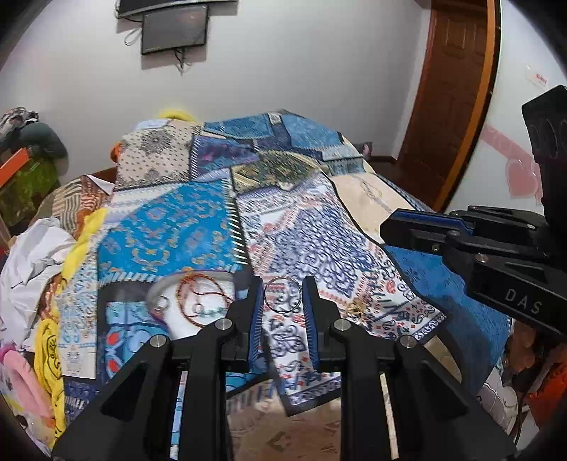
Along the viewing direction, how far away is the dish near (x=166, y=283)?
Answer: About 20.7 centimeters.
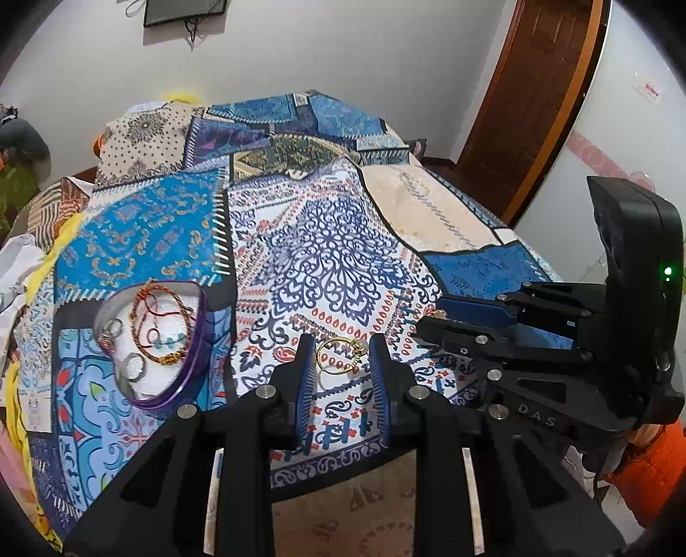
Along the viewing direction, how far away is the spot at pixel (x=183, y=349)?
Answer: About 14.4 centimeters.
